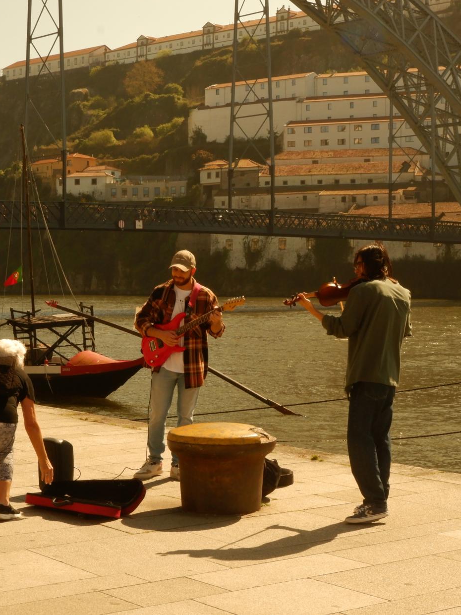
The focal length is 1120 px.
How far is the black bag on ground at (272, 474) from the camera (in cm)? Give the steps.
Edge pixels: (268, 458), (265, 496)
Actual span ≈ 23.5 cm
Span in pixels = √((268 − 265)² + (496 − 458)²) = 38 px
Distance = focal length × actual span / span in pixels = 1120 × 23.5 / 38 = 692.6 cm
